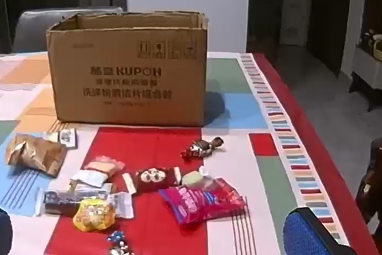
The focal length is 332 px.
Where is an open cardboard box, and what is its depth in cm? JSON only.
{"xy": [126, 73], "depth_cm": 47.6}
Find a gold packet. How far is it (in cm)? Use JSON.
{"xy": [35, 154], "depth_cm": 40.4}
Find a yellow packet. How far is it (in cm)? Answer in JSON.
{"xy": [94, 213], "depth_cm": 32.2}
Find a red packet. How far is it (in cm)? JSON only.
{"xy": [156, 178], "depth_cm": 37.4}
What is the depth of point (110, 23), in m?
0.588
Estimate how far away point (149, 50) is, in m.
0.455
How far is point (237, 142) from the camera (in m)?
0.465
